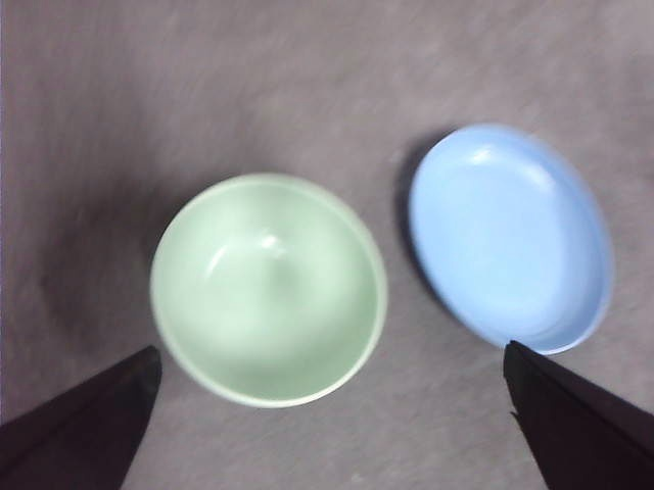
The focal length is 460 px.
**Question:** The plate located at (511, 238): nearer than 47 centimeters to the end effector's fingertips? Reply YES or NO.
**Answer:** YES

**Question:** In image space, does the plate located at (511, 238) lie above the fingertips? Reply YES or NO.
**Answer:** YES

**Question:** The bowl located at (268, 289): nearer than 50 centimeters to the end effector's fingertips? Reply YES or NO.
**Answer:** YES

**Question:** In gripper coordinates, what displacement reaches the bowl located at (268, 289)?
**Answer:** left 4.8 centimeters; down 7.3 centimeters; forward 19.1 centimeters

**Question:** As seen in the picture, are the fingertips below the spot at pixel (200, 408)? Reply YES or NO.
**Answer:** NO

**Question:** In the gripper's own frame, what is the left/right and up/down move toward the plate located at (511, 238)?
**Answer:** right 15.5 centimeters; down 6.7 centimeters

